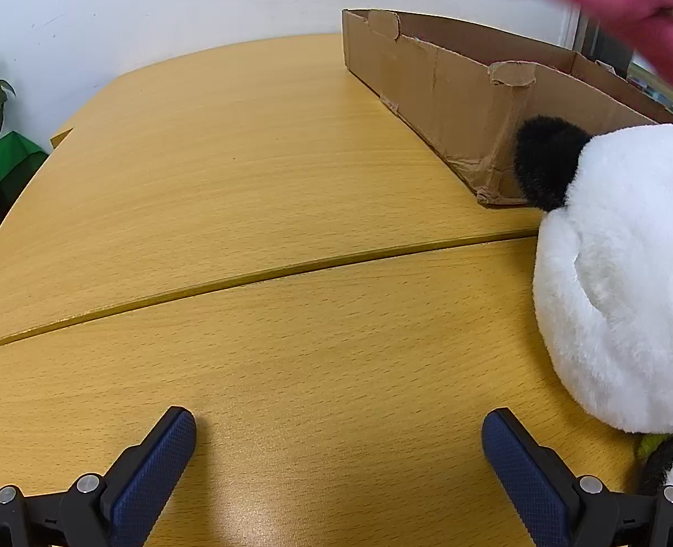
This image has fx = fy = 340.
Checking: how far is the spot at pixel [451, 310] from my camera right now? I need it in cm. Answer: 13.9 centimetres.
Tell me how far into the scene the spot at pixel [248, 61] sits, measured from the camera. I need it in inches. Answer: 18.8 inches.
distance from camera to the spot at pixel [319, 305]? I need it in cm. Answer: 14.1 centimetres.
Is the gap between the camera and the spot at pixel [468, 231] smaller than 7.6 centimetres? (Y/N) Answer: N.
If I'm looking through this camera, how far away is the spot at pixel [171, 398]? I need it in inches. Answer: 4.4 inches.
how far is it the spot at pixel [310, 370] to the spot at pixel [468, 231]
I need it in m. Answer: 0.111 metres.
